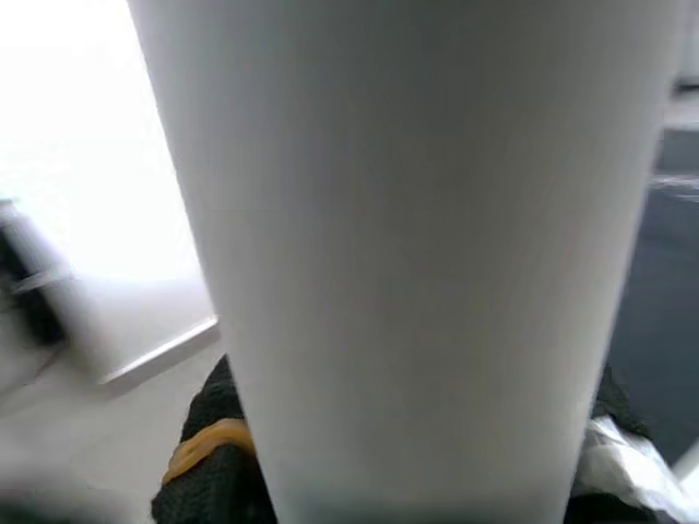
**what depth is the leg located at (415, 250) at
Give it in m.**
0.043 metres

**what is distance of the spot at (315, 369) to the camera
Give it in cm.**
5.1 centimetres

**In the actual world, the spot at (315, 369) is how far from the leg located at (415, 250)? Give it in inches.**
0.7 inches

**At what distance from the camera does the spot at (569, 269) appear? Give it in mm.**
46 millimetres

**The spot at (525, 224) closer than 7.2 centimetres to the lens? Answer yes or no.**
yes

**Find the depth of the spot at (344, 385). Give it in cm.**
5.1 centimetres

